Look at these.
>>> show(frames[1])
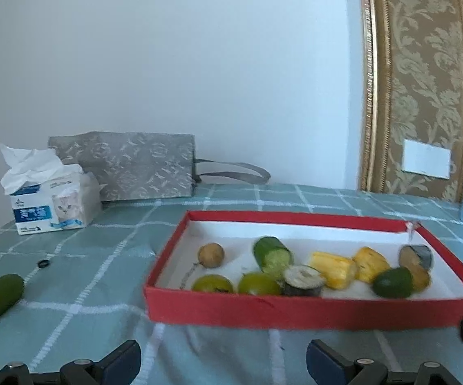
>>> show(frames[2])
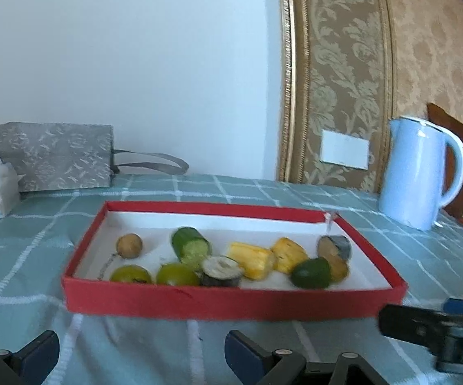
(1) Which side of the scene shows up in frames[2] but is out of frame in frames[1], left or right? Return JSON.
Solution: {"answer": "right"}
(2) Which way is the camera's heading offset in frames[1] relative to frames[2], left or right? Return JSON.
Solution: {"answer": "left"}
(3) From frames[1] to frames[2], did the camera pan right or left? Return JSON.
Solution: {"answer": "right"}
